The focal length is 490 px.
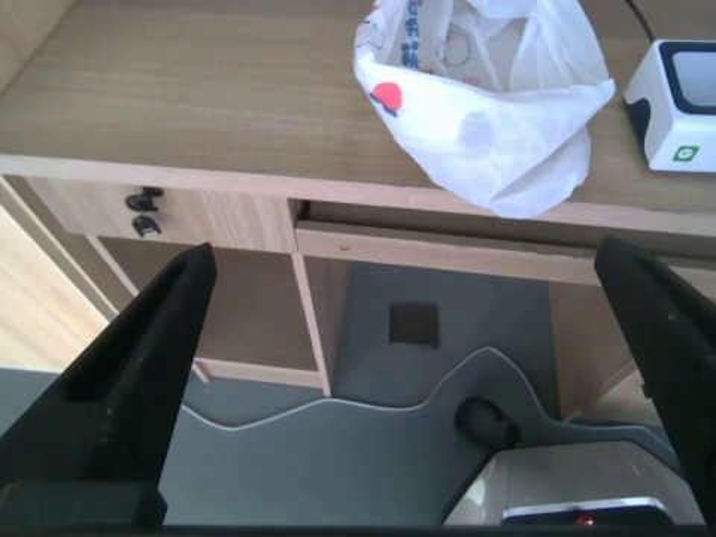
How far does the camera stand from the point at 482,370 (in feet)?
3.50

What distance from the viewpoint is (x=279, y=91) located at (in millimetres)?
528

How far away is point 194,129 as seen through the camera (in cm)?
49.5

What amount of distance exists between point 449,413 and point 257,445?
1.307ft

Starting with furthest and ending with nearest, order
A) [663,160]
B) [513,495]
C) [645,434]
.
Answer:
1. [645,434]
2. [513,495]
3. [663,160]

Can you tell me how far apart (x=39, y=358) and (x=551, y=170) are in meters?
0.95

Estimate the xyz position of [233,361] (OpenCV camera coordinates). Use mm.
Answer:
(-241, 182, 945)

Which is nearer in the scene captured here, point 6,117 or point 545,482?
point 6,117

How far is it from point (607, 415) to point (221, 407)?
765 mm

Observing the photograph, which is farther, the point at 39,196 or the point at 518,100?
the point at 39,196

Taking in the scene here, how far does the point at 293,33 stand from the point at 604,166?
0.38 meters

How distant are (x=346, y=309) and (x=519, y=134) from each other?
798mm

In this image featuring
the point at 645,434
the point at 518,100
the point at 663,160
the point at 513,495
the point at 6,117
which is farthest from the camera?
the point at 645,434

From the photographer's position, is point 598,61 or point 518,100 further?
point 598,61

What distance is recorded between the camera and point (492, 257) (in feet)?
1.80

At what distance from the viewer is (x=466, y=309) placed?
115.2 centimetres

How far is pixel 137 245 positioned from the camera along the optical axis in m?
0.72

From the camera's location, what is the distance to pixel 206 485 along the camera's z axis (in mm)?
944

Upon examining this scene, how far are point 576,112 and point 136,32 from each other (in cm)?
50.3

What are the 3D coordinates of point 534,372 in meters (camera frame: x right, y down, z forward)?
(0.382, 0.226, 1.062)

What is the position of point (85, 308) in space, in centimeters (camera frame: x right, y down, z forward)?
(-40.8, 6.0, 73.3)

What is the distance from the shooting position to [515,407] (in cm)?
102.1

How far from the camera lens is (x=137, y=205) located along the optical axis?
507 mm
